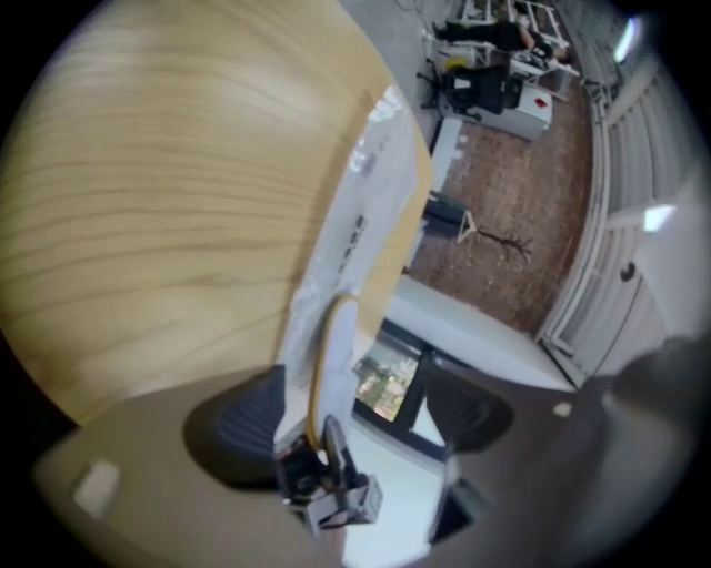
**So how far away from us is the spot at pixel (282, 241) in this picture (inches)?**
4.6 inches

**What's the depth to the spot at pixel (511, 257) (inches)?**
68.2 inches

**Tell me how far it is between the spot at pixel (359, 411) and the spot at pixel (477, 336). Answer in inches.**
44.7 inches

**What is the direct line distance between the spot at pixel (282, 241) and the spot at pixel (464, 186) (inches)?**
106.6 inches

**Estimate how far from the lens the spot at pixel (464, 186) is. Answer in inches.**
74.4 inches

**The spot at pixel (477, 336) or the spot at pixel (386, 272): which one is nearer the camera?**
The spot at pixel (386, 272)

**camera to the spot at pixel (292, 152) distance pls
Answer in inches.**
3.5 inches

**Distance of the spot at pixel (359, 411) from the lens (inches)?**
25.8 inches

